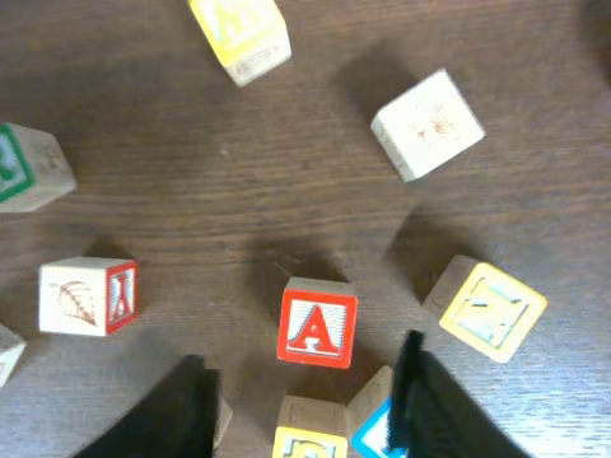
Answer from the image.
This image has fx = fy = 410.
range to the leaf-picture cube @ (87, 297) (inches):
7.0
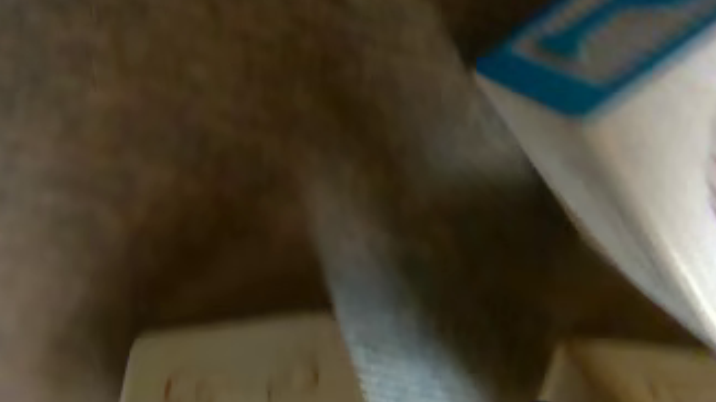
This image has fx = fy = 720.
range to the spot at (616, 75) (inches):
2.9
